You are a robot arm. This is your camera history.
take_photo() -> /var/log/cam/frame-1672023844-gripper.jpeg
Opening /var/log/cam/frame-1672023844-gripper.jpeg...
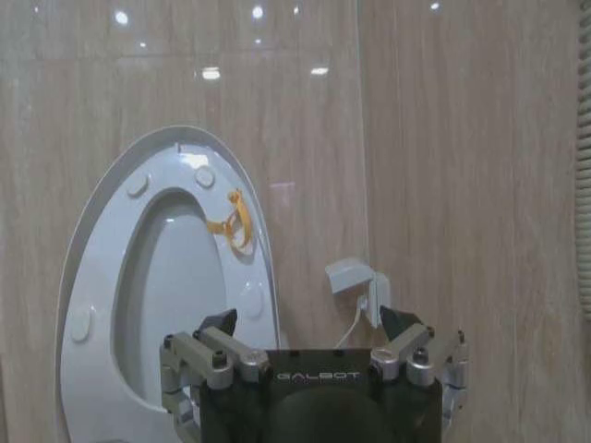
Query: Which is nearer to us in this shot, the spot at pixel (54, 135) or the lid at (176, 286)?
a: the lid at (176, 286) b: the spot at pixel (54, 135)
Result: a
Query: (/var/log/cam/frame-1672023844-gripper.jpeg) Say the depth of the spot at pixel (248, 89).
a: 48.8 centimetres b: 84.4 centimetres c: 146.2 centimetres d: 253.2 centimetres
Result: b
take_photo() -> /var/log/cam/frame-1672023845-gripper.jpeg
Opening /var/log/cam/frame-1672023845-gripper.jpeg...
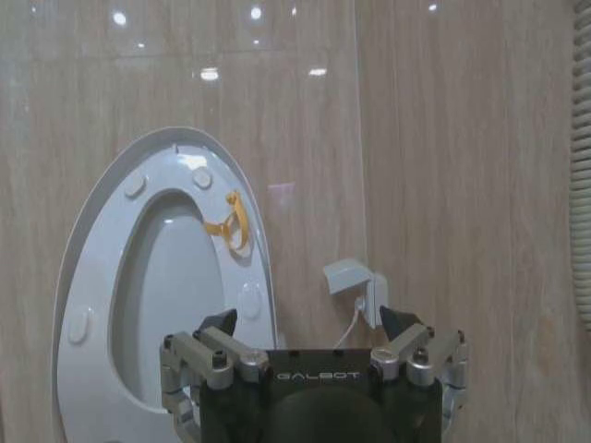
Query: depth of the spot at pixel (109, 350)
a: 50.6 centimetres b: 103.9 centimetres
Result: a
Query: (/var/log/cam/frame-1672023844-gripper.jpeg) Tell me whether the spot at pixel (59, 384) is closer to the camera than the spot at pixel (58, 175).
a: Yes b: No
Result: a
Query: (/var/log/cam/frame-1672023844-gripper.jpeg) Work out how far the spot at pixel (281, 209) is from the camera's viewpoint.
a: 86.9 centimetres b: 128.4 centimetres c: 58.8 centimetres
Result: a
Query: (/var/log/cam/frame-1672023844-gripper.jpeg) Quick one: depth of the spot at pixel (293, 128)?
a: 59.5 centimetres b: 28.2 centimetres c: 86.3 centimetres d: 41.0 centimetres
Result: c
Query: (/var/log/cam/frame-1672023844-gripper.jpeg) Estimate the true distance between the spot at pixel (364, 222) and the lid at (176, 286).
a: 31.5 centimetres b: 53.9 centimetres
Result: b
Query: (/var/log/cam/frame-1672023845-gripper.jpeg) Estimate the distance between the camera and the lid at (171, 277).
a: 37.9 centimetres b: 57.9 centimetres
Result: b
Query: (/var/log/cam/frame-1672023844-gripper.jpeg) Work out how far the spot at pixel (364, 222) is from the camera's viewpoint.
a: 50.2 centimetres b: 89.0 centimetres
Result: b
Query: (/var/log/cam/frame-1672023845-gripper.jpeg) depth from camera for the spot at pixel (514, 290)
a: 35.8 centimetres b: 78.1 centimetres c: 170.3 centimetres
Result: a
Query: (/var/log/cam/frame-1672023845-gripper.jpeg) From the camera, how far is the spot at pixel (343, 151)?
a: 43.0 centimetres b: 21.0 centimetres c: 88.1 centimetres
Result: c
